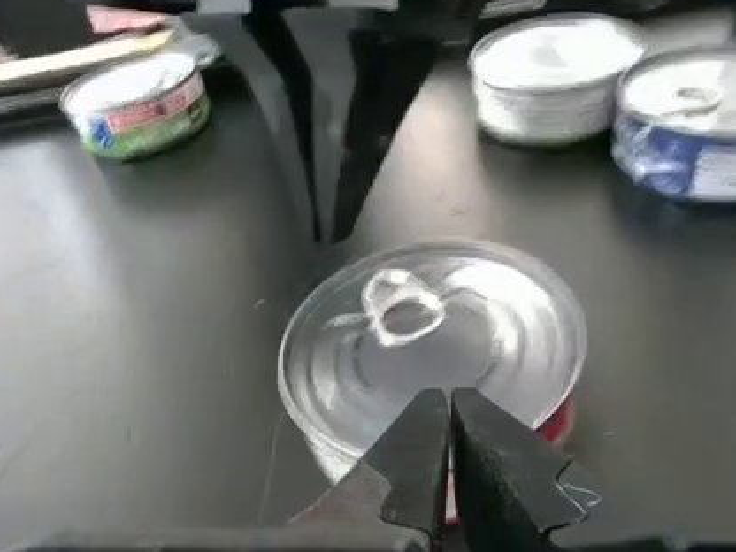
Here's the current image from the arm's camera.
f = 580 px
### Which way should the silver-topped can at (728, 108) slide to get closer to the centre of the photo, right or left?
Left.

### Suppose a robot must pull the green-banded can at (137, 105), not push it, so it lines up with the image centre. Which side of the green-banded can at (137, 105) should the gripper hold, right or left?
Right.

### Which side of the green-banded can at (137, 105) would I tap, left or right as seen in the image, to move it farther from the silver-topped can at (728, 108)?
Right.

